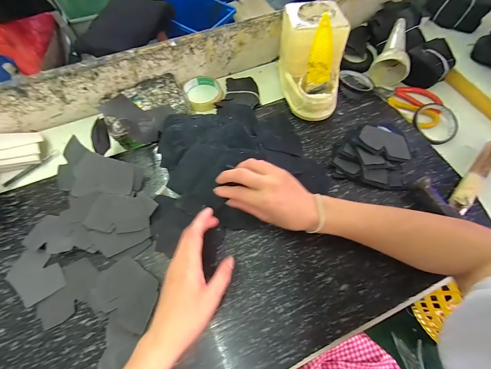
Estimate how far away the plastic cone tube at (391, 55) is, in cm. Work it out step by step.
Edges: (405, 20), (371, 80)
True size across the line of sight ≈ 15.2 cm
Apparent size = √((405 − 371)² + (80 − 20)²) = 69 px
Focal length ≈ 230 px
Depth = focal length × true size ÷ apparent size = 230 × 15.2 ÷ 69 = 50.7 cm
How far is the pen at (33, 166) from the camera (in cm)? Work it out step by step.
Edges: (3, 186), (58, 152)
True size across the line of sight ≈ 12.0 cm
Apparent size = √((58 − 3)² + (186 − 152)²) = 65 px
Depth = focal length × true size ÷ apparent size = 230 × 12.0 ÷ 65 = 42.5 cm
